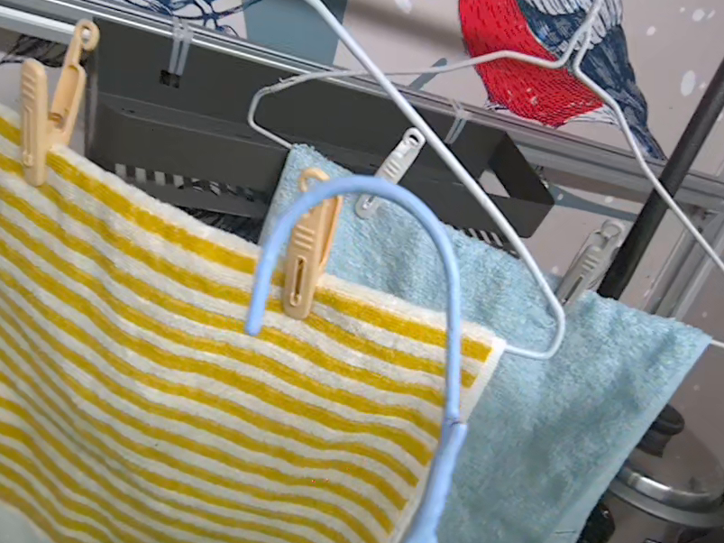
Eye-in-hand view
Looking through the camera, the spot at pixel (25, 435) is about 375 millimetres away.
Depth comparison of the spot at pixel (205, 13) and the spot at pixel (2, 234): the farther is the spot at pixel (205, 13).
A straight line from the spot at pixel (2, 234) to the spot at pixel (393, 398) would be 228 millimetres long.
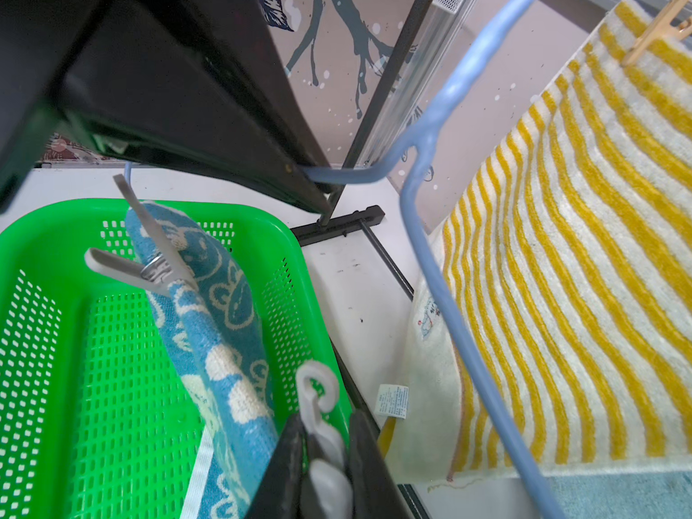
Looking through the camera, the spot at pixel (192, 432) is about 290 millimetres away.
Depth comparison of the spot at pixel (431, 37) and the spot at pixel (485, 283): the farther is the spot at pixel (431, 37).
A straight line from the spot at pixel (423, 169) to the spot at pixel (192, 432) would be 326 millimetres long.
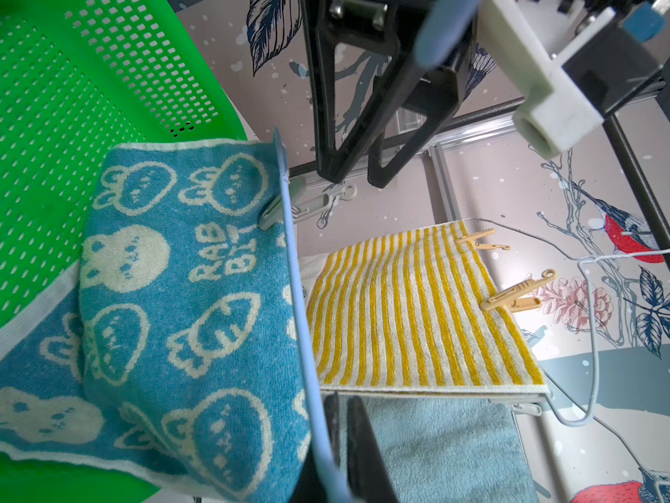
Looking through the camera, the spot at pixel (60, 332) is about 219 millimetres away.
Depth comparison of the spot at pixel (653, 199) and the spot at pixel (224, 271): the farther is the spot at pixel (653, 199).
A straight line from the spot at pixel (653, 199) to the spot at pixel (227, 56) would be 717 millimetres long.
